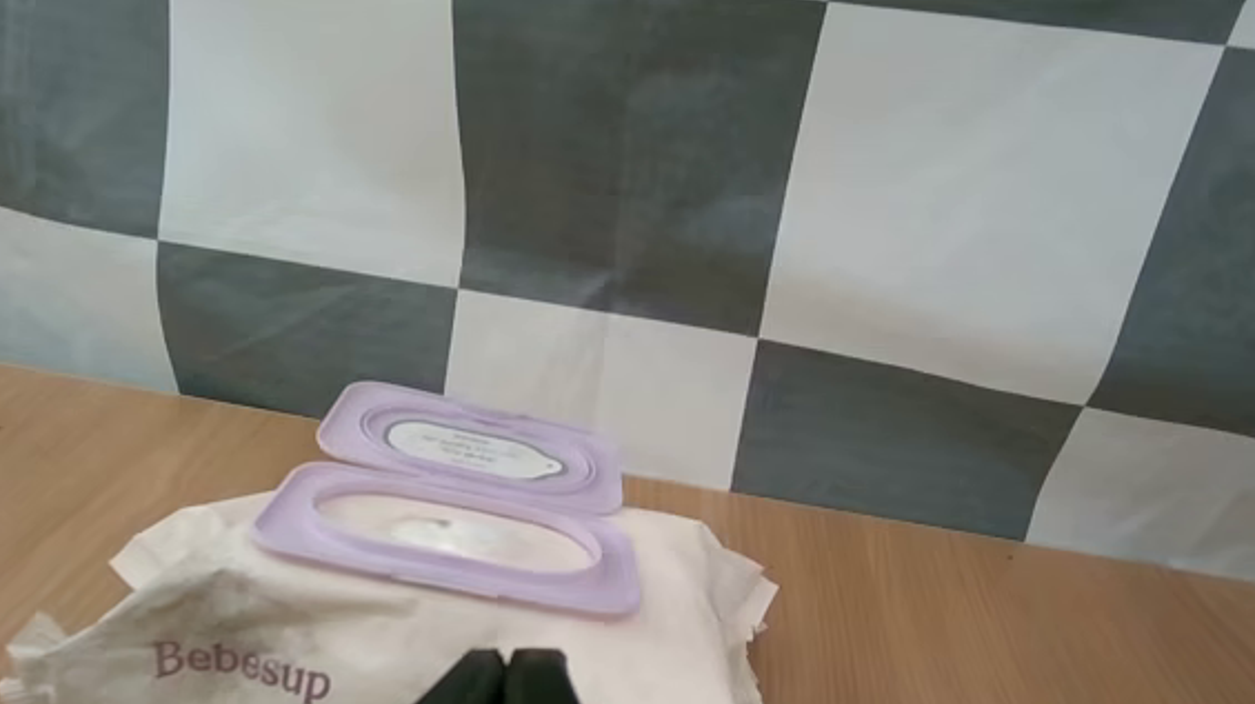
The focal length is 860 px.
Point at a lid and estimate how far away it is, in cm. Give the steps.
Pixel: (389, 427)
Endpoints: (327, 413), (621, 483)
Size in pixels = sqrt((621 - 327)^2 + (483 - 413)^2) = 302 px
Actual size: about 11.2 cm
Distance from the camera = focal length * actual size / size in pixels = 860 * 11.2 / 302 = 31.9 cm
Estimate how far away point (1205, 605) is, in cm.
41.7
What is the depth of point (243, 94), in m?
0.413
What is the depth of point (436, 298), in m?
0.443
